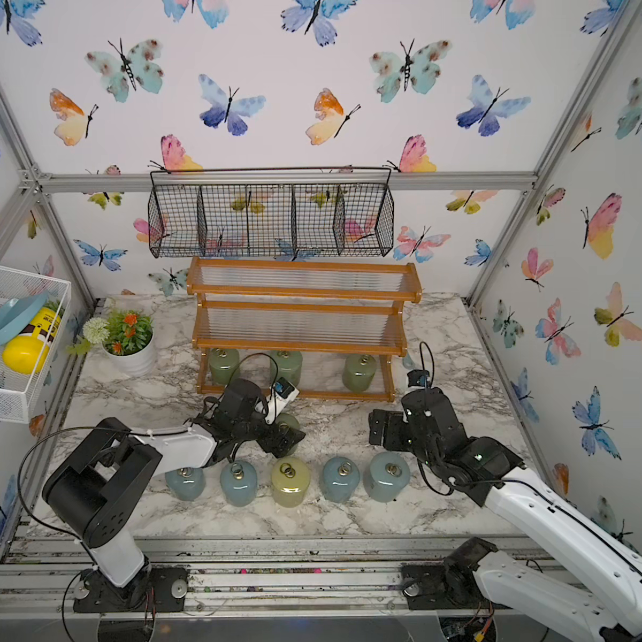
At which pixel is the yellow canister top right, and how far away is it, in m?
(290, 478), 0.801 m
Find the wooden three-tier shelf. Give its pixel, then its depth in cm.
(336, 329), 116.5 cm
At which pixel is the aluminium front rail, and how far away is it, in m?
(295, 576), 0.774 m
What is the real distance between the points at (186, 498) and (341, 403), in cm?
43.0
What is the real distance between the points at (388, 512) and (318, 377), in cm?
35.7
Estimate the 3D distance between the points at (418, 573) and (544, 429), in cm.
52.3
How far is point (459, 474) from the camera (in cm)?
54.4
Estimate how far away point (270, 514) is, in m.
0.843
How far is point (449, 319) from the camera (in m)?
1.196
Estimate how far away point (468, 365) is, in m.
1.088
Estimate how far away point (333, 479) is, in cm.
81.8
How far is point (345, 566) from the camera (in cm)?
78.2
